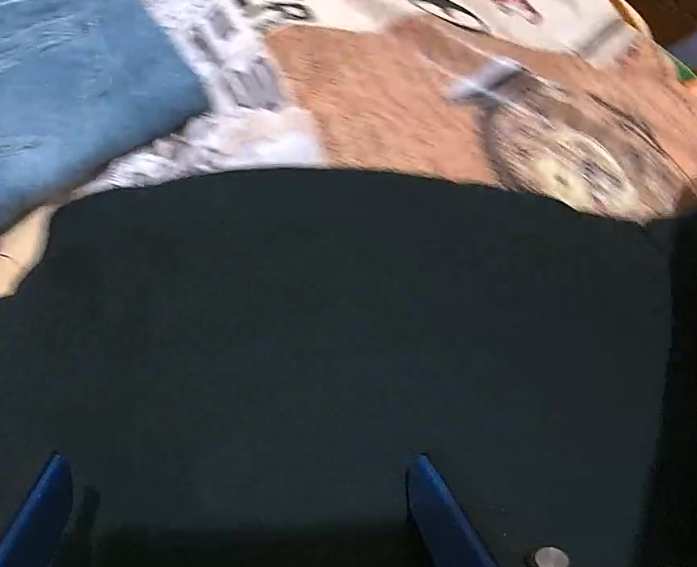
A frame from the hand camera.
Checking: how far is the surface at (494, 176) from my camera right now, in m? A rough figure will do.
0.24
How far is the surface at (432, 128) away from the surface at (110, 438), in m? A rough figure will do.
0.21
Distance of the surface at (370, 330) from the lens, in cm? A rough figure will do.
15
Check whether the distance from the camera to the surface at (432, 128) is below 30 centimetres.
yes
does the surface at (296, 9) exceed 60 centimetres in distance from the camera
no
